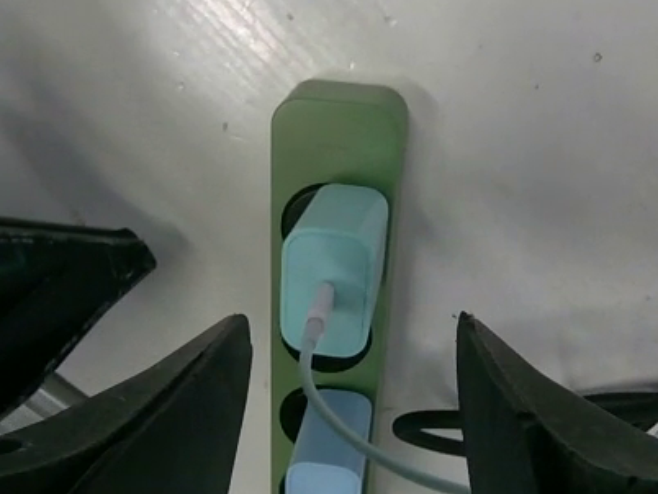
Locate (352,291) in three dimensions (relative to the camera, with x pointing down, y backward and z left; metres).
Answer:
(0.013, -0.191, -0.007)

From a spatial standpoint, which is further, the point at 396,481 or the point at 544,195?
the point at 396,481

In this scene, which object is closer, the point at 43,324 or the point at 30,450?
the point at 30,450

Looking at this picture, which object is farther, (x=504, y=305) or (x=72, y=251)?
(x=504, y=305)

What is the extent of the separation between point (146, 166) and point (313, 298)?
120 millimetres

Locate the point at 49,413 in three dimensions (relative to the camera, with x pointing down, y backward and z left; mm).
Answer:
(87, -345, 145)

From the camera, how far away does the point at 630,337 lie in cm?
26.5

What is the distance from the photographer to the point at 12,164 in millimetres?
285

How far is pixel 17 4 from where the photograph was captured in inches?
9.97

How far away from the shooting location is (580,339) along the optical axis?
27.0 cm

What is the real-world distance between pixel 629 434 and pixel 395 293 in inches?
7.81

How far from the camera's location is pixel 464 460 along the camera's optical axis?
307 mm

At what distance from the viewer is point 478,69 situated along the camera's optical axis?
0.755 feet

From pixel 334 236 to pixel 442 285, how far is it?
99mm

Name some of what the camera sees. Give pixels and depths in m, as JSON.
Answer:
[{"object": "plug", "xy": [334, 282], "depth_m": 0.191}, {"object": "green power strip", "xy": [342, 130], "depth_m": 0.220}]

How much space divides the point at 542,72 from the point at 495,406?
0.164m

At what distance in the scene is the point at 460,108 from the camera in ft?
0.779

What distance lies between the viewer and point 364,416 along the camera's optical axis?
0.260 meters
